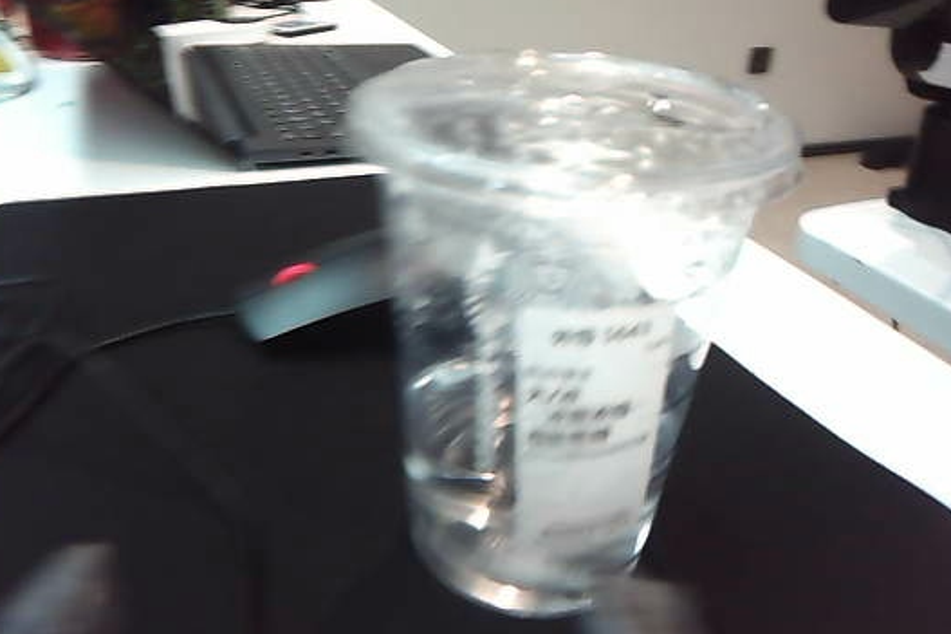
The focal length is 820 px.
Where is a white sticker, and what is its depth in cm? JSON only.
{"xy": [590, 367], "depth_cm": 16.5}
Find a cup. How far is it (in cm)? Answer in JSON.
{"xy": [574, 195], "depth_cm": 14.2}
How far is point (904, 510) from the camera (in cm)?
24.3
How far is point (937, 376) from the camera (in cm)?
31.3
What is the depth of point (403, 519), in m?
0.229
